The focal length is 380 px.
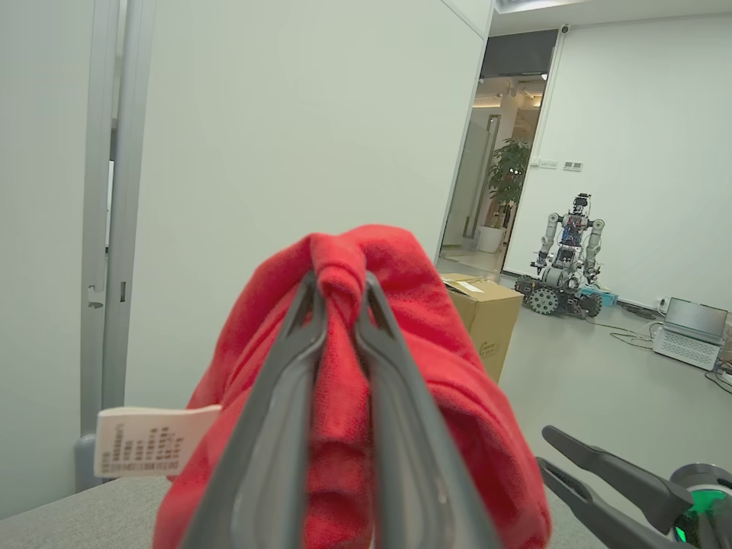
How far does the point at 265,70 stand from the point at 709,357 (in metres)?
2.963

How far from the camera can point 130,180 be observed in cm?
51.8

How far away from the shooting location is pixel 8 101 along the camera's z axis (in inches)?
15.02

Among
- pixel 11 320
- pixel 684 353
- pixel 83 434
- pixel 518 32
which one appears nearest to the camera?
pixel 11 320

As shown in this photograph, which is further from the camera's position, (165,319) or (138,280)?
(165,319)

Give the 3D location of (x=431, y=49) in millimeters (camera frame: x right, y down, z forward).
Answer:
(173, -601, 983)

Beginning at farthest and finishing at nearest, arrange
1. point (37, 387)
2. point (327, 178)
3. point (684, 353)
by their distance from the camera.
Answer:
point (684, 353) → point (327, 178) → point (37, 387)

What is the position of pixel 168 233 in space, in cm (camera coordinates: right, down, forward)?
(-32.9, -6.8, 58.5)

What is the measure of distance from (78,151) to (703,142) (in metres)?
3.782

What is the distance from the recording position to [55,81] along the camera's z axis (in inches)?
16.28

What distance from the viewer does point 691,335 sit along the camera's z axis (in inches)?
97.85

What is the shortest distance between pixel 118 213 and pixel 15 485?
442mm

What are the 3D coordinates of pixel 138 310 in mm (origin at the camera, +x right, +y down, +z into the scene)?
(-377, 61, 580)

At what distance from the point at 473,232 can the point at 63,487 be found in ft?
14.822

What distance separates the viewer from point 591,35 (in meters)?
3.191

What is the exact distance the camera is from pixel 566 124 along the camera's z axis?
11.585 ft

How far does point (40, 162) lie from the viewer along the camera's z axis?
1.389 ft

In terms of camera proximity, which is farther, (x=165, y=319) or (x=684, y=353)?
(x=684, y=353)

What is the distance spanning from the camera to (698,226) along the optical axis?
9.422ft

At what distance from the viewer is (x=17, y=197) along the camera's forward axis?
41.4 centimetres

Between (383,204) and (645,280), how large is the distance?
2976mm

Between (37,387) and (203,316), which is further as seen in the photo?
(203,316)

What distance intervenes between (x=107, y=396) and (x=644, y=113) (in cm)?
388.3
